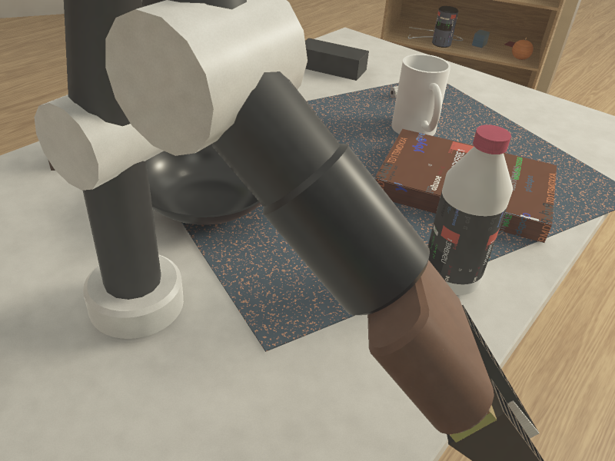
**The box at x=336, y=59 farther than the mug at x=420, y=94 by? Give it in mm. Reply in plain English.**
About 189 millimeters further away.

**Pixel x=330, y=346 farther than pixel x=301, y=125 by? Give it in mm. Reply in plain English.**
About 248 millimeters further away.

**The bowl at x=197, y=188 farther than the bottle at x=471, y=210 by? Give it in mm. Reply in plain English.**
About 175 millimeters further away.

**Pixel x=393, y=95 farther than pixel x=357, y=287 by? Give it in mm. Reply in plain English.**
About 649 millimeters further away.

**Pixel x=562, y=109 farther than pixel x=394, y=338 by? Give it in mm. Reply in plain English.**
About 693 millimeters further away.

